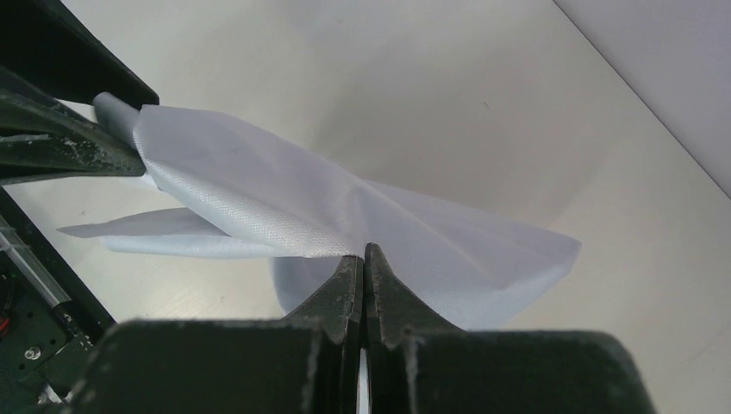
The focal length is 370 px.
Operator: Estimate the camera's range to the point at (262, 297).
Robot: around 44.7 cm
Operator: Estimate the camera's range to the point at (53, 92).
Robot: around 19.2 cm
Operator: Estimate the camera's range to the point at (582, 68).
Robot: around 50.5 cm
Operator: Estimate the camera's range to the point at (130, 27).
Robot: around 46.5 cm
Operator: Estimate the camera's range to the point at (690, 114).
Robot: around 46.9 cm
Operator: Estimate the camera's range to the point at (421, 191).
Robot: around 47.4 cm
